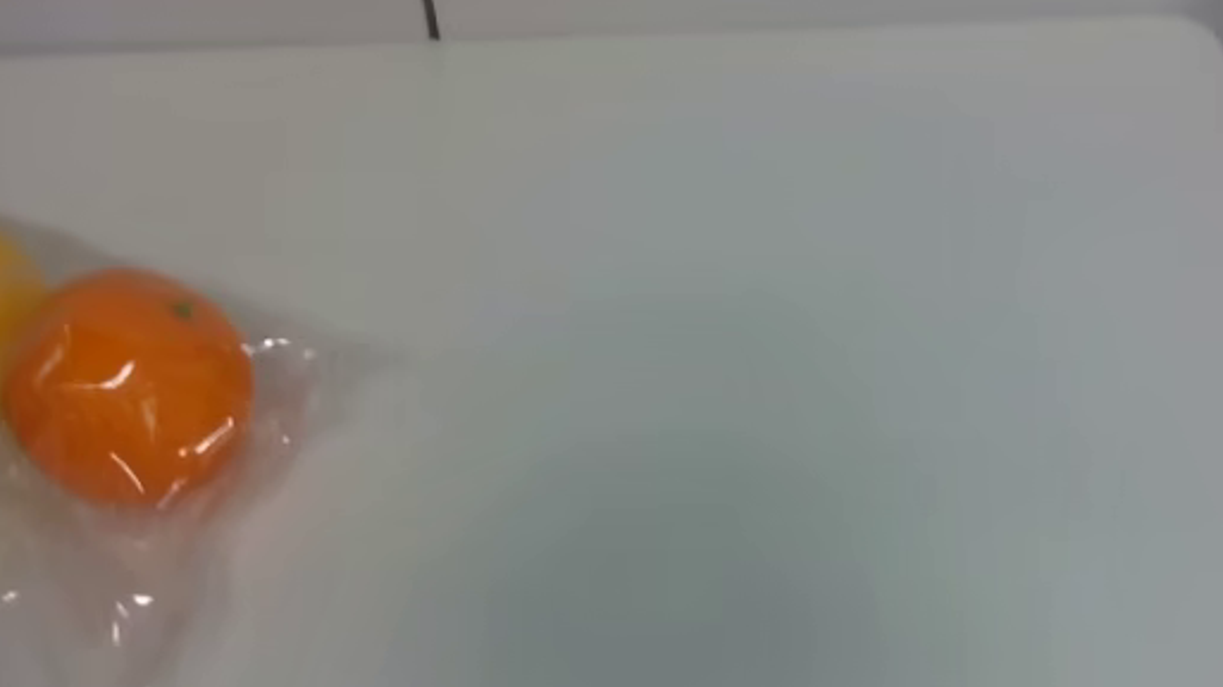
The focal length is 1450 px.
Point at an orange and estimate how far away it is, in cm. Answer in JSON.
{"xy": [127, 392], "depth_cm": 46.6}
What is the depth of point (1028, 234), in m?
0.604
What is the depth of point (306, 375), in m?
0.542
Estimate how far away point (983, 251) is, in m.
0.597
